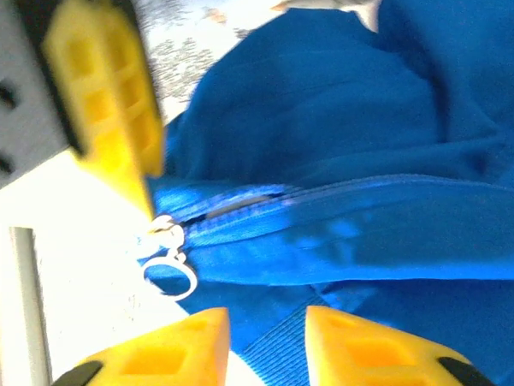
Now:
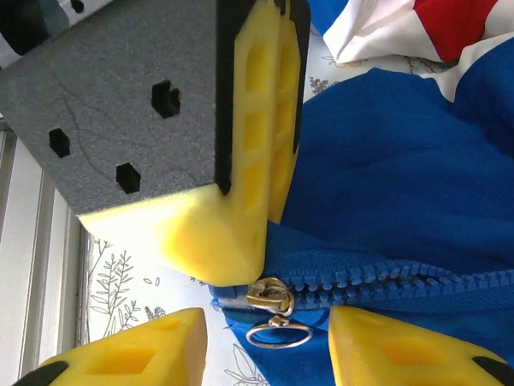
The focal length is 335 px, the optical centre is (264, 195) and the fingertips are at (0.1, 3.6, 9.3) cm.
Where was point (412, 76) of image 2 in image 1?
[332, 11]
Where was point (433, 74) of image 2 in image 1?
[356, 6]
